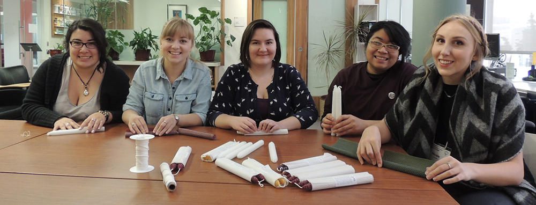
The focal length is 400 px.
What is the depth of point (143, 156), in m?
1.362
